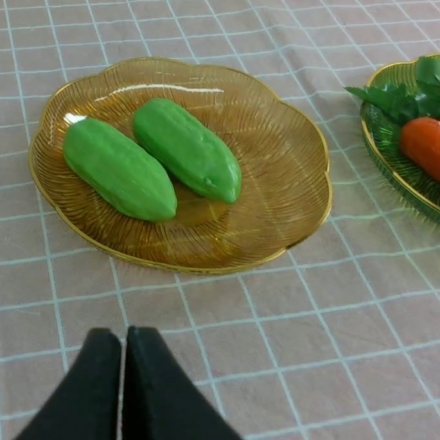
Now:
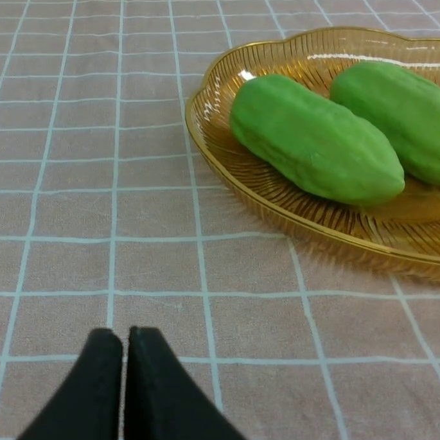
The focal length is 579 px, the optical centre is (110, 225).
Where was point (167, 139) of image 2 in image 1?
[18, 167]
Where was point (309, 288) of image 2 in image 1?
[122, 287]
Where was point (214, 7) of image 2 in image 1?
[46, 16]
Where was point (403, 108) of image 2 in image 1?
[179, 145]
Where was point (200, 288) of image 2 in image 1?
[52, 296]
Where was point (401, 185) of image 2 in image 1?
[173, 213]
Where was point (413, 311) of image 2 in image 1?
[185, 294]
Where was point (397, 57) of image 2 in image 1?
[182, 84]
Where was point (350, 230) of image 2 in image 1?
[148, 236]
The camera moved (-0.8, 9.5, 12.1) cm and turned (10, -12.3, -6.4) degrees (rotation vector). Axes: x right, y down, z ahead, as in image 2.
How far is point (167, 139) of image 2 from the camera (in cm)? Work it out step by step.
Match in image 1: (18, 167)
Lens distortion: small
With the camera's turn undone = (18, 167) rotated by (-10, 12.3, 6.4) degrees = (145, 266)
Parallax in y = 266 − 139 = 127 px
Pixels from centre = 266 − 225 = 41 px
Depth = (focal length × move down − pixels from centre × move ahead) / parallax = (579 × 9.5 − 41 × 12.1) / 127 = (5500.5 − 496.1) / 127 = 5004.4 / 127 = 39.4 cm
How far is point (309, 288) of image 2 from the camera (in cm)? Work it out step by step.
Match in image 1: (122, 287)
Lens distortion: small
With the camera's turn undone = (122, 287) rotated by (-10, 12.3, 6.4) degrees = (238, 404)
Parallax in y = 404 − 288 = 116 px
Pixels from centre = 404 − 225 = 179 px
Depth = (focal length × move down − pixels from centre × move ahead) / parallax = (579 × 9.5 − 179 × 12.1) / 116 = (5500.5 − 2165.9) / 116 = 3334.6 / 116 = 28.7 cm
